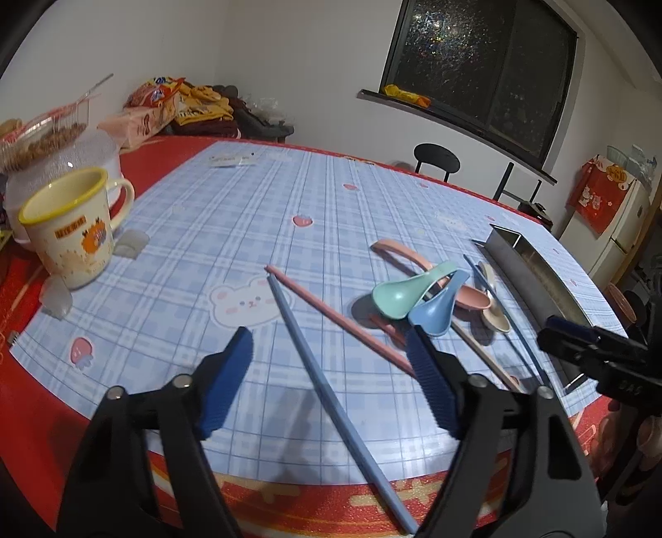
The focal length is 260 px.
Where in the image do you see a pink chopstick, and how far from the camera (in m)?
[331,315], 0.201 m

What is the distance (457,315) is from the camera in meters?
0.23

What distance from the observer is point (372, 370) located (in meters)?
0.17

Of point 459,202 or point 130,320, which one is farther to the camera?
point 459,202

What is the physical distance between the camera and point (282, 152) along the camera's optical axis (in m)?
0.52

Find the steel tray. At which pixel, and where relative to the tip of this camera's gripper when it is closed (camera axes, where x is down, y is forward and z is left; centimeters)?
(526, 265), offset (-3.5, 14.9, -27.2)

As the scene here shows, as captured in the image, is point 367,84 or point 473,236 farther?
point 367,84

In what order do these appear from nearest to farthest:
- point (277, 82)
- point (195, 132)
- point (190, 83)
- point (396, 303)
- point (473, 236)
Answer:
1. point (396, 303)
2. point (473, 236)
3. point (195, 132)
4. point (190, 83)
5. point (277, 82)

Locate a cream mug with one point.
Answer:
(70,232)

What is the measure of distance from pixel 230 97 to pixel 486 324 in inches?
45.14

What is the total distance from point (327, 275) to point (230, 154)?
0.36m

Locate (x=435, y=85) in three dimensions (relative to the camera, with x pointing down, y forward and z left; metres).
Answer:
(-1.028, 1.094, -0.596)

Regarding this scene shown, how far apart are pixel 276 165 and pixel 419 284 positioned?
349 mm

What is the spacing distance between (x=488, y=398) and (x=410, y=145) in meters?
1.42

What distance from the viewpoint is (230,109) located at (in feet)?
2.54

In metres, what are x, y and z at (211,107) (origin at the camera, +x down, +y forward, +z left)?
(-0.554, 0.693, 0.418)

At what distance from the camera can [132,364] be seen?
125 mm

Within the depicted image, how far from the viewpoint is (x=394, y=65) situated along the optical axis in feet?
3.35

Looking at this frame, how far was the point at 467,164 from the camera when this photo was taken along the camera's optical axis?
129.5 centimetres

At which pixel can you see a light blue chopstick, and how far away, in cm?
[327, 389], 15.2 cm

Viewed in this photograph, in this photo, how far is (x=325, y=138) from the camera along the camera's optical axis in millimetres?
1212
